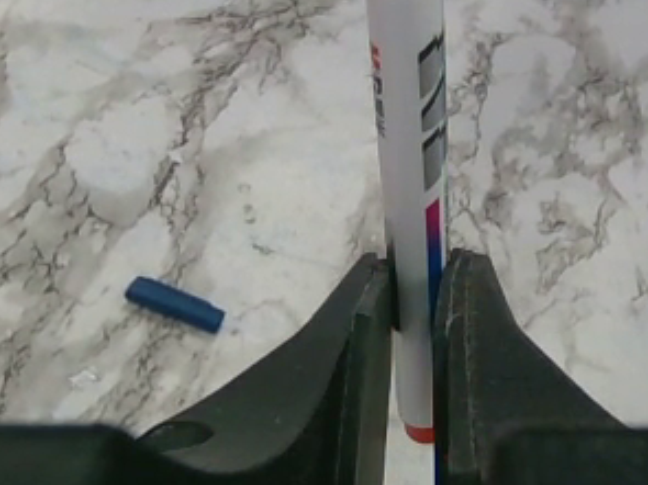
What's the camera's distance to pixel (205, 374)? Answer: 382 millimetres from the camera.
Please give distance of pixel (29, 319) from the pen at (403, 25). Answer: It's about 304 millimetres.
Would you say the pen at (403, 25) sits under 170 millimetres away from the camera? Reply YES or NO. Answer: YES
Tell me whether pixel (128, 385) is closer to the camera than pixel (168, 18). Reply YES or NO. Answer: YES
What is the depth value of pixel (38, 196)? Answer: 408 millimetres.
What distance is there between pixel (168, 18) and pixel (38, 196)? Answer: My estimate is 138 millimetres.
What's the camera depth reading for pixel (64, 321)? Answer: Estimated at 379 millimetres.
